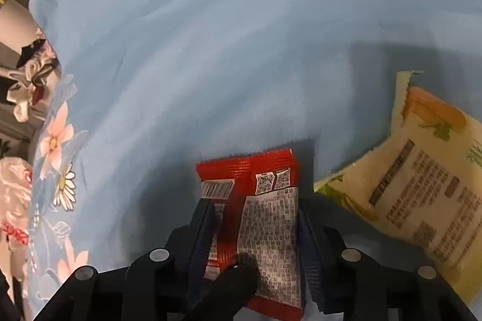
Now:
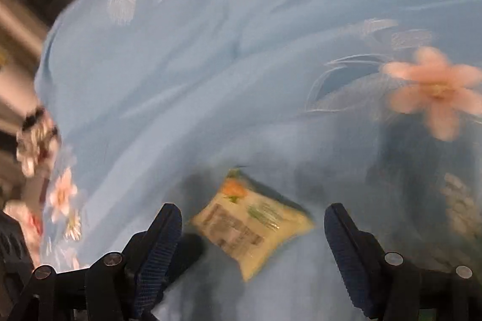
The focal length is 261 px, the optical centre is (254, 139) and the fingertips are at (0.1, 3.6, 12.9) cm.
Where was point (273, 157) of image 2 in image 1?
[464, 61]
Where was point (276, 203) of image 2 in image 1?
out of view
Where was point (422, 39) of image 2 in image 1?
out of view
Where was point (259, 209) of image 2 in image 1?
out of view
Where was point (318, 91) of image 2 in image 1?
out of view
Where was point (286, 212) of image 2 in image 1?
out of view
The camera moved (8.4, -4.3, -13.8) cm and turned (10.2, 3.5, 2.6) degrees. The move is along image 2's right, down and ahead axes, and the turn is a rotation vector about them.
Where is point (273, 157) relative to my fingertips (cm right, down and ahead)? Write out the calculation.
Match in image 1: (464, 61)
Lens distortion: too large to triangulate
Depth ≈ 25.0 cm
Right of the camera = (x − centre x) × depth ÷ focal length = (273 − 254) × 25.0 ÷ 261 = 1.8 cm
Down from the camera = (y − centre y) × depth ÷ focal length = (157 − 139) × 25.0 ÷ 261 = 1.7 cm
From the fingertips = (right, down, depth) − fingertips = (1.8, 1.7, 25.0) − (0.1, 3.6, 12.9) = (1.7, -1.9, 12.1) cm
Would the fingertips close on that exact spot? no
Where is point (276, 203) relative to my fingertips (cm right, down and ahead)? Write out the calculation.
Match in image 1: out of view, so can't triangulate
Depth ≈ 21.5 cm
Right of the camera ≈ 1.9 cm
Down from the camera ≈ 5.4 cm
From the fingertips = (right, down, depth) − fingertips = (1.9, 5.4, 21.5) − (0.1, 3.6, 12.9) = (1.8, 1.8, 8.6) cm
Would the fingertips close on that exact spot? no
